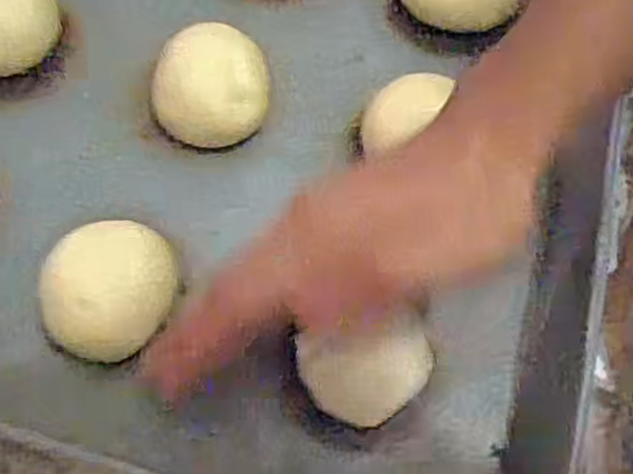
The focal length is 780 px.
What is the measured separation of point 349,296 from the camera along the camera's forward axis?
399 millimetres

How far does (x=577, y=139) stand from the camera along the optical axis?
0.407 meters

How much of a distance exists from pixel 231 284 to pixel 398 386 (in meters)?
0.096

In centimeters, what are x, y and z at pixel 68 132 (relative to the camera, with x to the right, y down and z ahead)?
(-13.7, -5.8, 42.4)

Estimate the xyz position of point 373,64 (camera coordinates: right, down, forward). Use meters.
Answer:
(0.033, -0.101, 0.456)

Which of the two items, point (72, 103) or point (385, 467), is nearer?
point (385, 467)

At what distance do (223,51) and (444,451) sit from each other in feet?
0.747

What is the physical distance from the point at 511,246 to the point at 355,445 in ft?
0.421

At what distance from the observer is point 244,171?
42.7 cm

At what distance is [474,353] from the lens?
39.0 centimetres

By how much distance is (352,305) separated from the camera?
0.397 m

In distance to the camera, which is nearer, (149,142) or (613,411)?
(613,411)

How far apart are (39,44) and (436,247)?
0.246 meters

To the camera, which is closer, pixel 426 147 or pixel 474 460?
pixel 474 460

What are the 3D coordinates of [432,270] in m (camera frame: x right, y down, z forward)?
(0.060, 0.017, 0.406)

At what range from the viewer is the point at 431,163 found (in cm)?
42.1

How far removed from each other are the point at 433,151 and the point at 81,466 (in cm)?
23.6

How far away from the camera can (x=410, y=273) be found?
405 millimetres

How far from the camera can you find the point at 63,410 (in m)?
0.357

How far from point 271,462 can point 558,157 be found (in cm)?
21.0

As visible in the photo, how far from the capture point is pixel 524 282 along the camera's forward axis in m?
0.401
